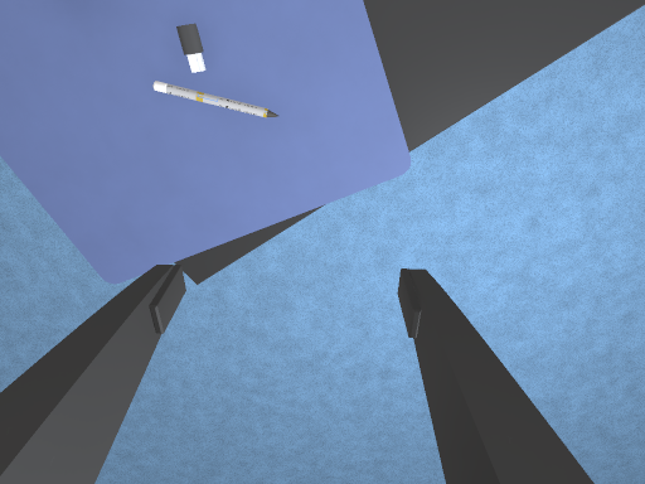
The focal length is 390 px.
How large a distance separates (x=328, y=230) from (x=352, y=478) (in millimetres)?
1414

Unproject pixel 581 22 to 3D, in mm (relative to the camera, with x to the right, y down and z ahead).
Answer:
(236, -200, 358)

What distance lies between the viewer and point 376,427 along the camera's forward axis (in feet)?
5.87

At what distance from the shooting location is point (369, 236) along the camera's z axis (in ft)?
4.29

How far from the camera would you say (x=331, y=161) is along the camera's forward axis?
415mm

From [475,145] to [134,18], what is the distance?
1032 millimetres

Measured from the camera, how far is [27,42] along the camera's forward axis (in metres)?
0.35

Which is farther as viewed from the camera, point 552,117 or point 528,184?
point 528,184

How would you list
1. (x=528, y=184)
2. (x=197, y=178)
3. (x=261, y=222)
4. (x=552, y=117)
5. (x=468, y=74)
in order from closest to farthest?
(x=468, y=74), (x=197, y=178), (x=261, y=222), (x=552, y=117), (x=528, y=184)

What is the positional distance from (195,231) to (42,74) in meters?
0.20

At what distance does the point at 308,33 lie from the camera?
14.02 inches

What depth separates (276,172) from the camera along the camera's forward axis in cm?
41.9

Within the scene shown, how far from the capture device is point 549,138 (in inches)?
45.68

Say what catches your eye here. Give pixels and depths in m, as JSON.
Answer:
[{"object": "pen", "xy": [213, 100], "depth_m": 0.374}, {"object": "plug", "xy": [192, 46], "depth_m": 0.346}]

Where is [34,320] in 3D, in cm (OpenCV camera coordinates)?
(-106.3, 29.1, 145.1)

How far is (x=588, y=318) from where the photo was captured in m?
1.50

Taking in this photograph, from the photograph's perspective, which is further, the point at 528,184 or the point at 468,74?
the point at 528,184

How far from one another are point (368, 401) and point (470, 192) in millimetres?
1003
